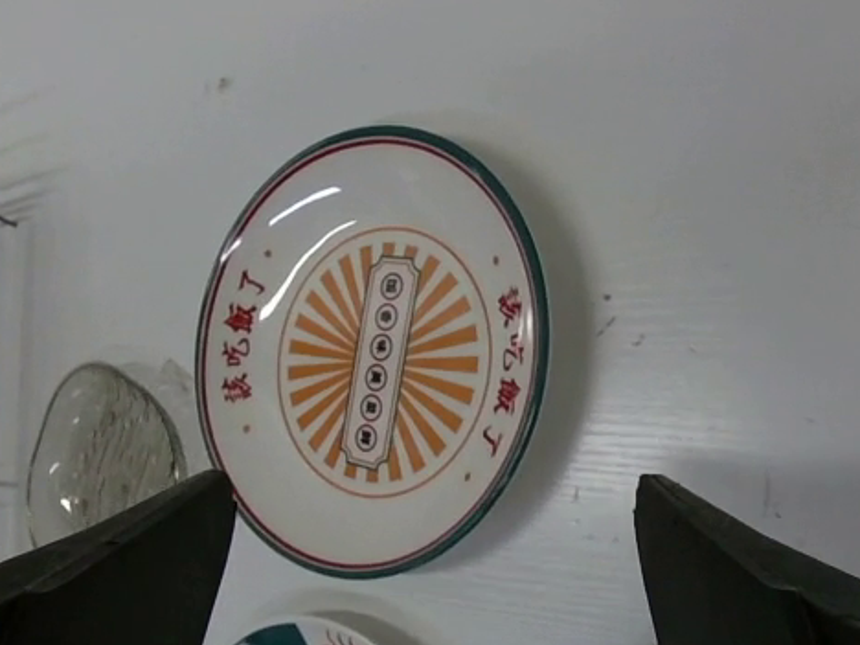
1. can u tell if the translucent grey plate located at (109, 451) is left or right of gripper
Left
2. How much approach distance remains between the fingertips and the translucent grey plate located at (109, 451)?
17.6 cm
